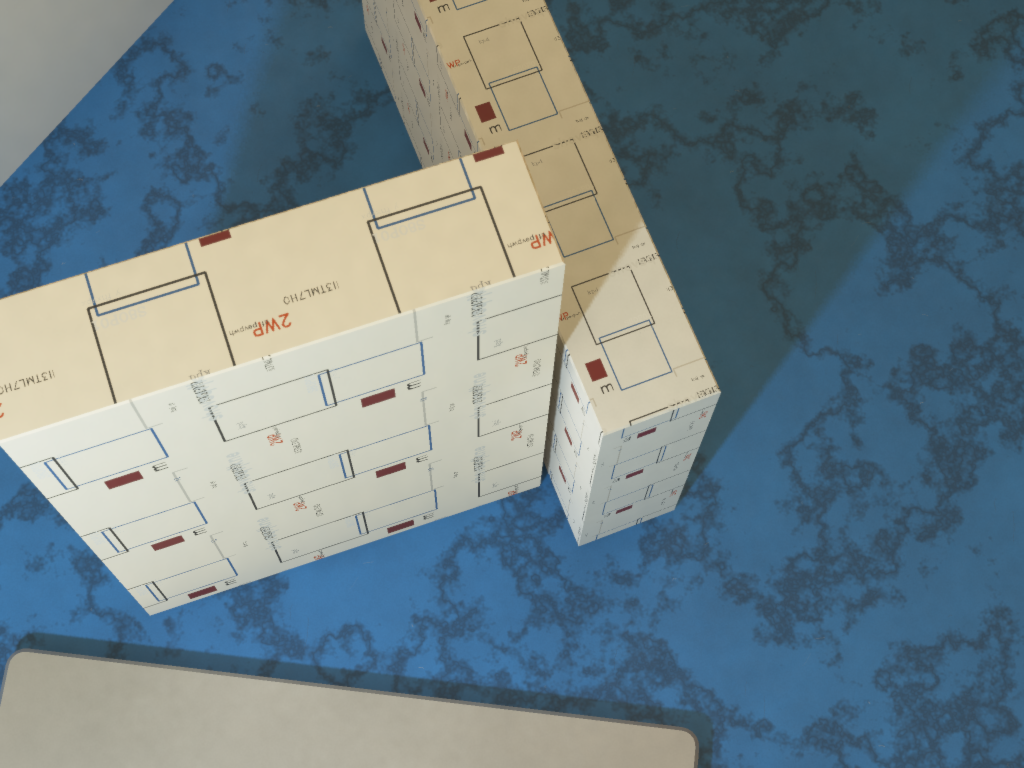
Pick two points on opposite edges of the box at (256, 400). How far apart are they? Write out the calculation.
Real span ≈ 20.2 cm
Opposite edges: (24, 472), (559, 307)
Span in pixels = √((559 − 24)² + (472 − 307)²) = 560 px
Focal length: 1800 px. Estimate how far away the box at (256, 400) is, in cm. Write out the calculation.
Depth = focal length × real span ÷ span in pixels = 1800 × 20.2 ÷ 560 = 64.9 cm
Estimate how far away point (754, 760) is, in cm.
86.2
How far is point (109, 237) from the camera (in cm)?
94.3
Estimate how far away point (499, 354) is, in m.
0.694
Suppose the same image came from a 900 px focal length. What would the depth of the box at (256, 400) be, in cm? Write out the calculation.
Depth = focal length × real span ÷ span in pixels = 900 × 20.2 ÷ 560 = 32.5 cm
